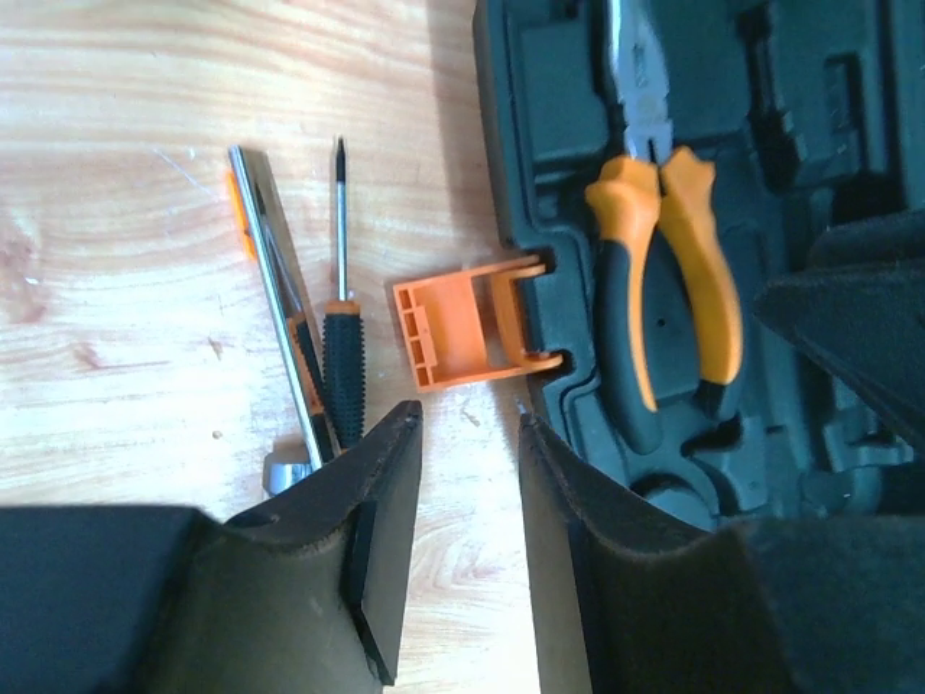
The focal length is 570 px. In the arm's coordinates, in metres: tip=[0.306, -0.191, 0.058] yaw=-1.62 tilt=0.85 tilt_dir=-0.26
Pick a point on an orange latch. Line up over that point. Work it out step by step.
Orange latch: at (444, 321)
Spot straight below the gripper: (440, 399)
Gap right in the picture ≈ -0.001 m
Gap up in the picture ≈ 0.027 m
Picture right, in the arm's axes = (cos(yaw), sin(yaw)) = (cos(-1.62), sin(-1.62)) = (-0.049, -0.999)
Picture up, in the arm's axes = (-sin(yaw), cos(yaw)) = (0.999, -0.049)
Move = gap right × picture right + gap up × picture up = -0.001 × (-0.049, -0.999) + 0.027 × (0.999, -0.049) = (0.027, 0.000) m
New position = tip + move = (0.306, -0.191) + (0.027, 0.000) = (0.333, -0.191) m
Length of the move = √(0.027² + 0.000²) = 0.027 m
Lined up before moving (within 0.02 m)? 0.027 ≥ 0.02, so no
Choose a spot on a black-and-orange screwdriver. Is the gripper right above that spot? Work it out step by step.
Black-and-orange screwdriver: at (344, 353)
Spot straight below the gripper: (440, 399)
Gap right in the picture ≈ -0.032 m
Gap up in the picture ≈ 0.016 m
Picture right, in the arm's axes = (cos(yaw), sin(yaw)) = (cos(-1.62), sin(-1.62)) = (-0.049, -0.999)
Picture up, in the arm's axes = (-sin(yaw), cos(yaw)) = (0.999, -0.049)
Move = gap right × picture right + gap up × picture up = -0.032 × (-0.049, -0.999) + 0.016 × (0.999, -0.049) = (0.018, 0.031) m
New position = tip + move = (0.306, -0.191) + (0.018, 0.031) = (0.324, -0.160) m
Length of the move = √(0.018² + 0.031²) = 0.036 m
Lined up (within 0.02 m)? 0.036 ≥ 0.02, so no
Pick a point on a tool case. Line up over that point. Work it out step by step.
Tool case: at (798, 94)
Spot straight below the gripper: (440, 399)
Gap right in the picture ≈ 0.111 m
Gap up in the picture ≈ 0.104 m
Picture right, in the arm's axes = (cos(yaw), sin(yaw)) = (cos(-1.62), sin(-1.62)) = (-0.049, -0.999)
Picture up, in the arm's axes = (-sin(yaw), cos(yaw)) = (0.999, -0.049)
Move = gap right × picture right + gap up × picture up = 0.111 × (-0.049, -0.999) + 0.104 × (0.999, -0.049) = (0.098, -0.116) m
New position = tip + move = (0.306, -0.191) + (0.098, -0.116) = (0.404, -0.307) m
Length of the move = √(0.098² + (-0.116)²) = 0.152 m
Lined up before moving (within 0.02 m)? 0.152 ≥ 0.02, so no
